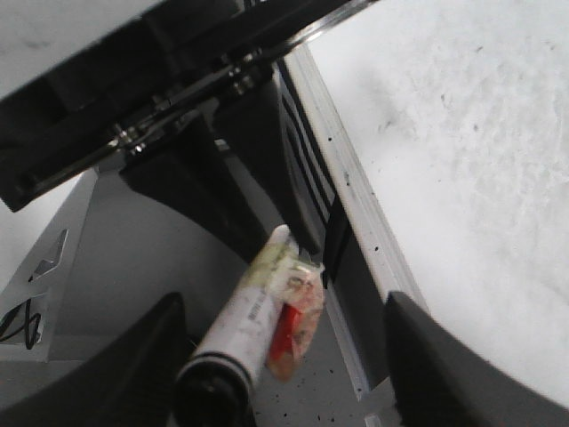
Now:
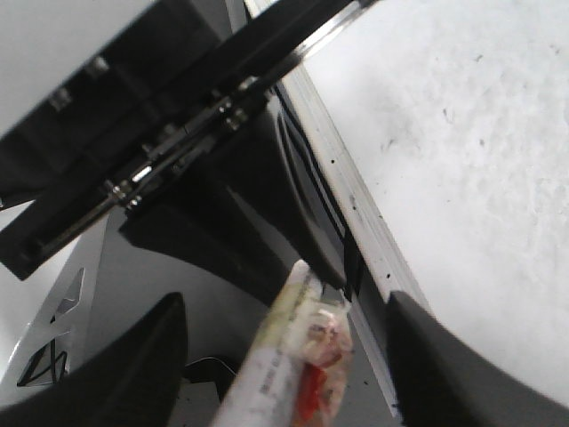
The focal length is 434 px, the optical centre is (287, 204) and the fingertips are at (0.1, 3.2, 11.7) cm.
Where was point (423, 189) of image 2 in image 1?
[416, 169]
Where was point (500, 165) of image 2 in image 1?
[492, 149]
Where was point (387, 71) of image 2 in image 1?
[389, 57]
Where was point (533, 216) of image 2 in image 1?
[519, 197]
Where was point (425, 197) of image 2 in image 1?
[417, 177]
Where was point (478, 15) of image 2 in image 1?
[481, 10]
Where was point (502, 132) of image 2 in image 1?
[496, 118]
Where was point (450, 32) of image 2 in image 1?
[453, 24]
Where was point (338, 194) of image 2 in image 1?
[333, 170]
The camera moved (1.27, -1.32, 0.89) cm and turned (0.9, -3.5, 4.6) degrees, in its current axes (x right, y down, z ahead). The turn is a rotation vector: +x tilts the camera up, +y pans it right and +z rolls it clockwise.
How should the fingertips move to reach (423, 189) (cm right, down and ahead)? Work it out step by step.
Match in image 1: (416, 169)
Lens distortion: small
With the camera's turn undone = (416, 169) rotated by (-0.9, 3.5, -4.6) degrees = (442, 164)
Shift in y = 164 - 189 = -25 px
Pixels from centre = 164 - 204 = -40 px
Depth = (focal length * move down - pixels from centre * move ahead) / shift = (434 * (-1.32) - (-40) * 0.89) / (-25) = (-572.88 - (-35.6)) / (-25) = -537.28 / (-25) = 21.5 cm
Right of the camera = (x - centre x) * depth / focal length = (423 - 287) * 21.5 / 434 = 6.7 cm
Down from the camera = (y - centre y) * depth / focal length = (189 - 204) * 21.5 / 434 = -0.7 cm
From the fingertips = (right, down, depth) - fingertips = (6.7, -0.7, 21.5) - (0.1, 3.2, 11.7) = (6.6, -3.9, 9.8) cm
Between the fingers? no
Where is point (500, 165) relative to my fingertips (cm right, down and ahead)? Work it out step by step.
Match in image 1: (492, 149)
Lens distortion: small
With the camera's turn undone = (492, 149) rotated by (-0.9, 3.5, -4.6) degrees = (520, 136)
Shift in y = 136 - 165 = -29 px
Pixels from centre = 136 - 204 = -68 px
Depth = (focal length * move down - pixels from centre * move ahead) / shift = (434 * (-1.32) - (-68) * 0.89) / (-29) = (-572.88 - (-60.52)) / (-29) = -512.36 / (-29) = 17.7 cm
Right of the camera = (x - centre x) * depth / focal length = (500 - 287) * 17.7 / 434 = 8.7 cm
Down from the camera = (y - centre y) * depth / focal length = (165 - 204) * 17.7 / 434 = -1.6 cm
From the fingertips = (right, down, depth) - fingertips = (8.7, -1.6, 17.7) - (0.1, 3.2, 11.7) = (8.6, -4.8, 6.0) cm
Between the fingers? no
